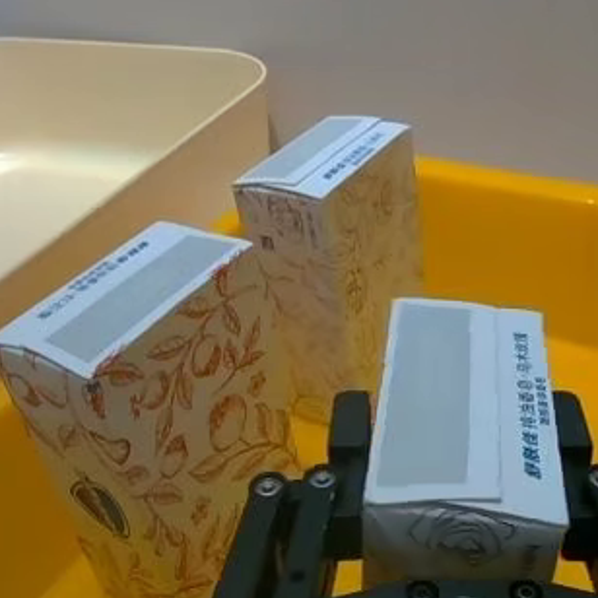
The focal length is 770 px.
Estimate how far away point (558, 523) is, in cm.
13.4
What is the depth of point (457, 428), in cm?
14.7
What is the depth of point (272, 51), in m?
0.424
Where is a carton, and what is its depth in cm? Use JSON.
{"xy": [142, 375], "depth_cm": 17.8}
